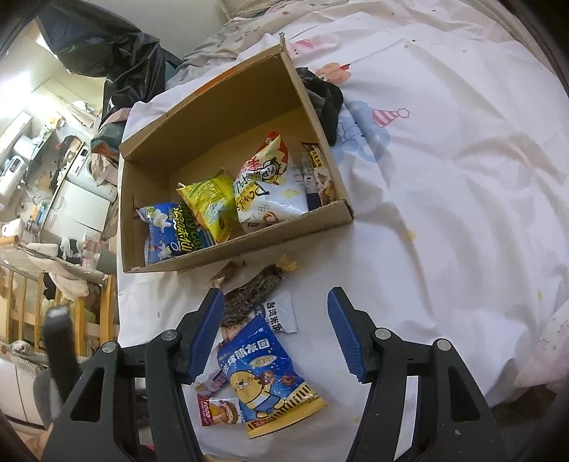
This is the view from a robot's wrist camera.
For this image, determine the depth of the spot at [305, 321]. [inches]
7.9 inches
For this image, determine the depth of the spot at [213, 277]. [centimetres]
27.1 centimetres
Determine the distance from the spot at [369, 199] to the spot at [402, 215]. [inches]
1.6 inches
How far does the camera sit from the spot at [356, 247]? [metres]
0.202 metres
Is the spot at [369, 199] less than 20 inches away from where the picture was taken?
yes
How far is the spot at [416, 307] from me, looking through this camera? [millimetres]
150 millimetres
